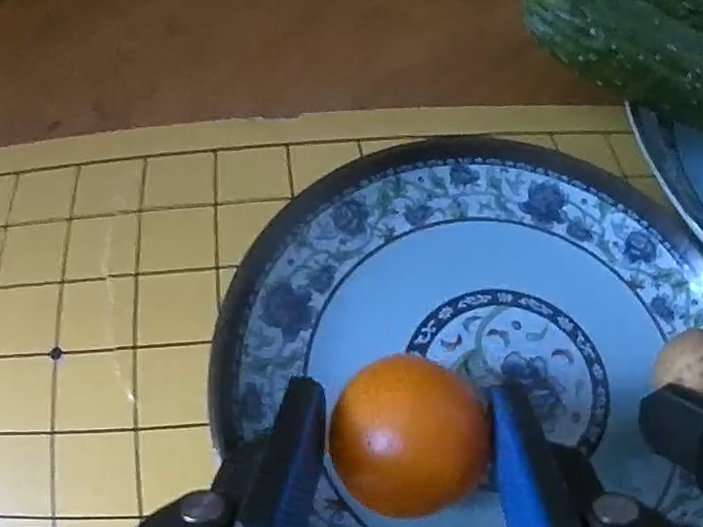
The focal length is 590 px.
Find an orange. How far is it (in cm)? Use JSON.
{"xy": [407, 423], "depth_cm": 10.8}
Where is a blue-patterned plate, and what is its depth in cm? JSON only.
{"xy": [493, 259], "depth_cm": 16.9}
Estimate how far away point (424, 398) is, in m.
0.111
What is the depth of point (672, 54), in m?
0.169
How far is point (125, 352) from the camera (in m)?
0.142
